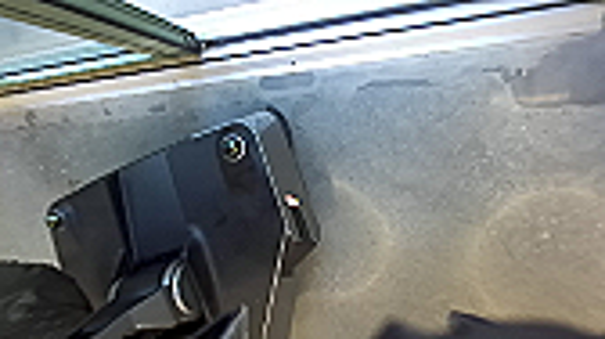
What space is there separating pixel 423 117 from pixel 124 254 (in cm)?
79.9

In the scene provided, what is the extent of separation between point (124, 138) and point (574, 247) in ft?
4.226

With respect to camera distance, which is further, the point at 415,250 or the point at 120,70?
the point at 120,70

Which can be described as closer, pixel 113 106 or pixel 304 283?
pixel 304 283

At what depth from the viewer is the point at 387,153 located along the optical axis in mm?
793

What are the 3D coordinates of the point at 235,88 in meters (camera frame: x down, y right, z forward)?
(-0.223, -0.180, 0.894)

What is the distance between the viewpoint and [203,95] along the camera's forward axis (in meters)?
0.930

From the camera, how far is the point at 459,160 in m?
0.750

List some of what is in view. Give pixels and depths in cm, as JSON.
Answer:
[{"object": "pale sill", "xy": [405, 37], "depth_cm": 74.8}, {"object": "bare floor", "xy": [433, 153], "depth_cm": 76.4}]

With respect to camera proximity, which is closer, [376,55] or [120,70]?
[376,55]

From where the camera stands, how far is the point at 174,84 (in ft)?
3.349

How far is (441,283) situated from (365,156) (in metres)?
0.360

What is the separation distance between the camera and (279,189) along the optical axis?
663 millimetres

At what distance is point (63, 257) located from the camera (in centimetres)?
84.2

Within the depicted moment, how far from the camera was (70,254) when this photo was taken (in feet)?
2.804

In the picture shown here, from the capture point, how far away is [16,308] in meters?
0.547

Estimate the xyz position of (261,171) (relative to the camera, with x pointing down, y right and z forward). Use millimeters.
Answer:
(4, -83, 665)

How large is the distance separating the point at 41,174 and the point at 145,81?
2.037 feet
